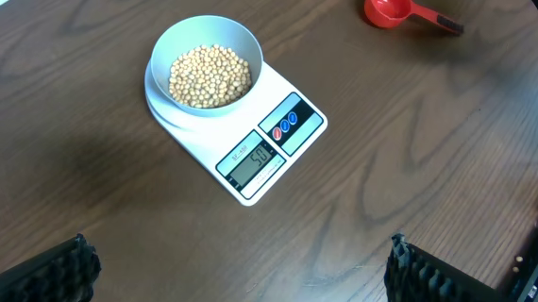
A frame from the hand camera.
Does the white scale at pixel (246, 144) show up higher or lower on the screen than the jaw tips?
higher

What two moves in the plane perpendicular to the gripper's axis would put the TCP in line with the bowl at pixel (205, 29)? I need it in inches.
1.8 inches to the left, 1.7 inches up

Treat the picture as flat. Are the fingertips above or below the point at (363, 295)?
above

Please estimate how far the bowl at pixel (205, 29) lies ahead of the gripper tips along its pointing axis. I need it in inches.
12.2 inches

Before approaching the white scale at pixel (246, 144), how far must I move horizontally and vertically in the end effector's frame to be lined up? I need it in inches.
0.1 inches to the right, 3.2 inches down

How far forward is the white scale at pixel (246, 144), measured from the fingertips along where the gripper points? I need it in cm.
26.0 centimeters

